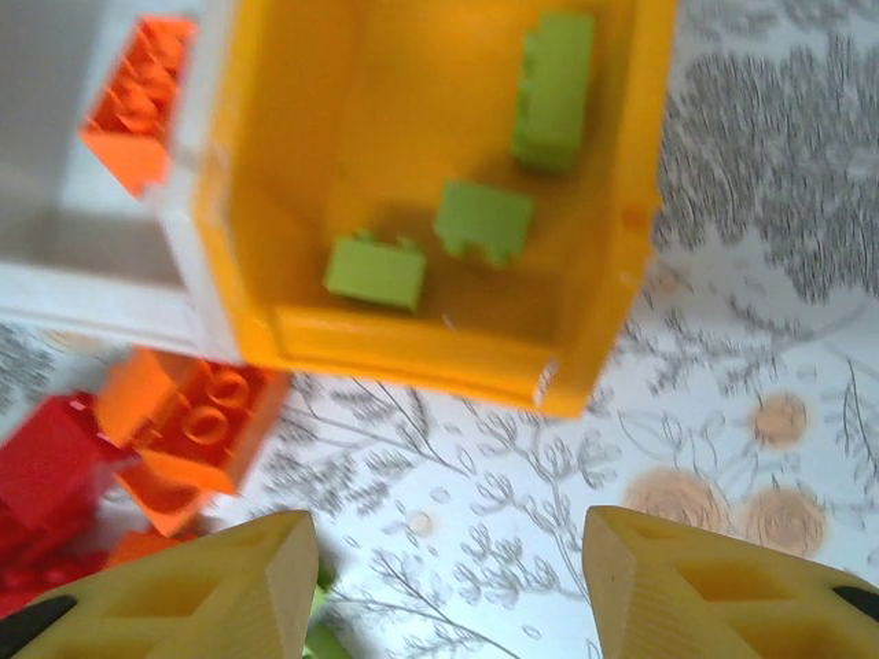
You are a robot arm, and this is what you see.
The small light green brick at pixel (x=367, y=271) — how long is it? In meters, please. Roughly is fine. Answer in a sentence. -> In the real world, the longest dimension of the small light green brick at pixel (x=367, y=271) is about 0.03 m.
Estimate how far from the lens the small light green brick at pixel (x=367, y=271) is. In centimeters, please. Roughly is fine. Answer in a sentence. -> The estimated depth of the small light green brick at pixel (x=367, y=271) from the camera is 18 cm.
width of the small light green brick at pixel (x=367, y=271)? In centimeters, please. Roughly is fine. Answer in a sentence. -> The width across the small light green brick at pixel (x=367, y=271) works out to 2 cm.
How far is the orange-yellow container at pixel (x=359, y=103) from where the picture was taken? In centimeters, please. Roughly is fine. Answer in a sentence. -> The orange-yellow container at pixel (x=359, y=103) lies at roughly 22 cm from the camera.
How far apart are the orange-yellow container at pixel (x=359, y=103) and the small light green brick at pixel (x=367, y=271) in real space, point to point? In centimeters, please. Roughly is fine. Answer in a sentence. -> The estimated distance from the small light green brick at pixel (x=367, y=271) to the orange-yellow container at pixel (x=359, y=103) is 8 cm.
